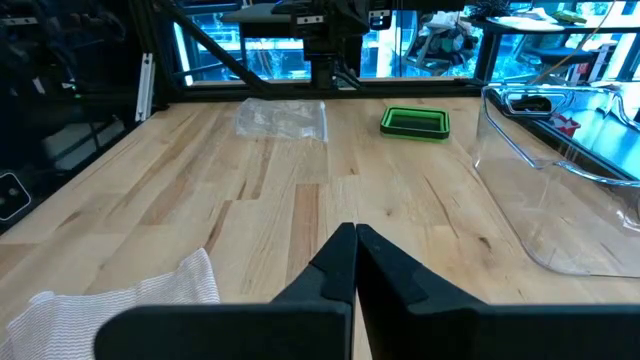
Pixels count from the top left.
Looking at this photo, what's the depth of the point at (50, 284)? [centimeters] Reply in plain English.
29 centimetres from the camera.
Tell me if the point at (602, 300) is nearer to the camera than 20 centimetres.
No
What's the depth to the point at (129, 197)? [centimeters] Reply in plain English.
About 41 centimetres from the camera.
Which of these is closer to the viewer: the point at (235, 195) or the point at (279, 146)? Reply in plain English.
That would be the point at (235, 195).
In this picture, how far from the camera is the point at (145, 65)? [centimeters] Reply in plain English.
Somewhere near 67 centimetres.
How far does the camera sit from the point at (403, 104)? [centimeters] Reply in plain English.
Somewhere near 71 centimetres.
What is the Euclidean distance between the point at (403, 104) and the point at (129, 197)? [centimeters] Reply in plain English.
I get 55 centimetres.
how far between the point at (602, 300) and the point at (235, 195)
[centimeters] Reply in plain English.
Roughly 38 centimetres in a straight line.
